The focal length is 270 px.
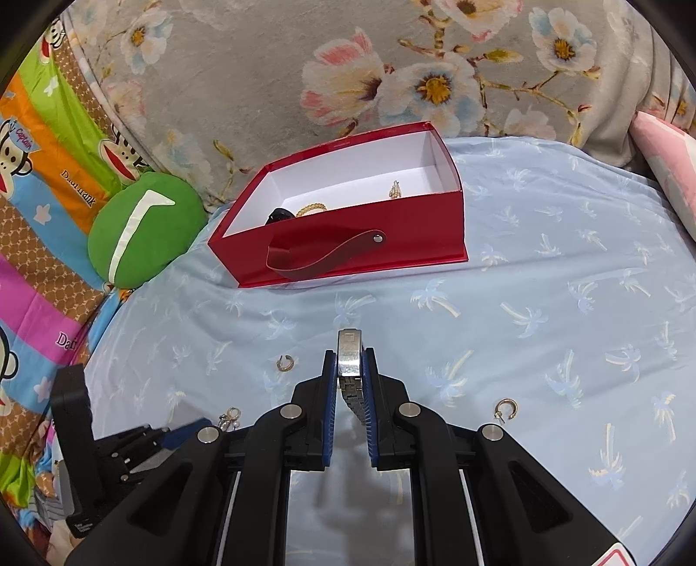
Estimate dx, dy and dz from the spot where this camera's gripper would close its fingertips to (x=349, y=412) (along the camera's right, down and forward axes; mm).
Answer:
(-1, 63, 80)

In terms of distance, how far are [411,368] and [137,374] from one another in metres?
0.406

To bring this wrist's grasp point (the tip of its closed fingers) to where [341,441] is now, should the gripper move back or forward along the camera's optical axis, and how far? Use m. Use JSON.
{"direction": "forward", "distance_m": 0.063}

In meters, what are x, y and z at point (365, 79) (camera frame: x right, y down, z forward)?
(0.028, -0.395, 0.384)

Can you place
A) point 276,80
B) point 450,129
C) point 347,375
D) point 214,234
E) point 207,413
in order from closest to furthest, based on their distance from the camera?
point 347,375, point 207,413, point 214,234, point 276,80, point 450,129

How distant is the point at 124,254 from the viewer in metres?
0.496

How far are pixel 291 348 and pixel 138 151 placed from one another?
725mm

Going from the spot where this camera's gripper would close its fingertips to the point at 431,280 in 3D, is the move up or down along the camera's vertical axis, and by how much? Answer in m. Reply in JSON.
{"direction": "up", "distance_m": 0.050}

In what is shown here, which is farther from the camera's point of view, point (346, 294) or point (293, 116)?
point (293, 116)

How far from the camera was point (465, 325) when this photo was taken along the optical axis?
0.236 meters

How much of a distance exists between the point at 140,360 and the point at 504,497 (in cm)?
48.8

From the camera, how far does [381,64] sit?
0.356 meters

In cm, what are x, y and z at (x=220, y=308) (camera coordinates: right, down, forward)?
(-19.0, 2.2, 36.5)

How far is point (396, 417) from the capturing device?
72mm

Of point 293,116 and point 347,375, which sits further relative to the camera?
point 293,116

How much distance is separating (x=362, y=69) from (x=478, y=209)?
329mm

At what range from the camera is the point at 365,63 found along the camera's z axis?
1.165 ft

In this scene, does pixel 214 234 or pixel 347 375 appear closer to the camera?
pixel 347 375

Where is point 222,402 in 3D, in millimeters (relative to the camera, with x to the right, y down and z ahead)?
(-135, 116, 247)

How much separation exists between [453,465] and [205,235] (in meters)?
0.658

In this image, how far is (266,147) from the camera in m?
0.522

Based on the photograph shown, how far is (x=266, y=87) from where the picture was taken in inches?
15.64

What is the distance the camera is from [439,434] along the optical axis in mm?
63

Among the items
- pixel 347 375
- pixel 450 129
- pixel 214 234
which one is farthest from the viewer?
pixel 450 129

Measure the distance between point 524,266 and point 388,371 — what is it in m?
0.194

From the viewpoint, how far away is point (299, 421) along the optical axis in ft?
0.233

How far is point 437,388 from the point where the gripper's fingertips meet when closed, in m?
0.109
